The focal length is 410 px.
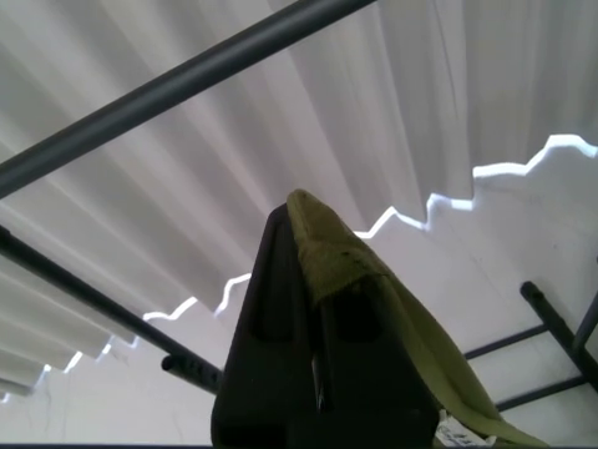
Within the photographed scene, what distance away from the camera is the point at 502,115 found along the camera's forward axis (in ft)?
4.163

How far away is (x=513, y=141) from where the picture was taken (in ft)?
4.470

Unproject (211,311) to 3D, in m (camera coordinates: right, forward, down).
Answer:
(-0.338, 1.524, 0.334)

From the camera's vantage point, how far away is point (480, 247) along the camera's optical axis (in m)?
1.331

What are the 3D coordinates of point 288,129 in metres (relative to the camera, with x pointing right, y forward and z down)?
(-0.030, 1.099, -0.259)

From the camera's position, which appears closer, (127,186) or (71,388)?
(127,186)

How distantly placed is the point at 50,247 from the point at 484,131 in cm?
138.5

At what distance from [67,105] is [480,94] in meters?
1.089

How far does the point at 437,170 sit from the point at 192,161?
2.596 feet

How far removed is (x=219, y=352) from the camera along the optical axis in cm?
141.3

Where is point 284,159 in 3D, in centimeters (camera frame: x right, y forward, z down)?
(-4.3, 117.4, -19.0)

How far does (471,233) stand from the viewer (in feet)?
4.476

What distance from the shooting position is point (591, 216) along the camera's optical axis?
50.29 inches

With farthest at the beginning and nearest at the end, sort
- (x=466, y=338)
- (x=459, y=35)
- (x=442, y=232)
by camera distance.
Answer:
(x=442, y=232), (x=466, y=338), (x=459, y=35)

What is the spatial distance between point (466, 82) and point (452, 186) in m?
0.382

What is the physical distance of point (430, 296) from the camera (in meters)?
1.290

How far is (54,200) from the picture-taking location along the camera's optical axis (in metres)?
1.028

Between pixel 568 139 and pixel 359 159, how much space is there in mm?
734

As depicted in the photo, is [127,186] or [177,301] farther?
[177,301]

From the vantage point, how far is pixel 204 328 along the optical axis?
1491mm

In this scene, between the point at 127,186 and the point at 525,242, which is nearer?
the point at 127,186

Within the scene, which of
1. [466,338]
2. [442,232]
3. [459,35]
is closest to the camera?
[459,35]

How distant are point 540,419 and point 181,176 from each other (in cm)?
111.4
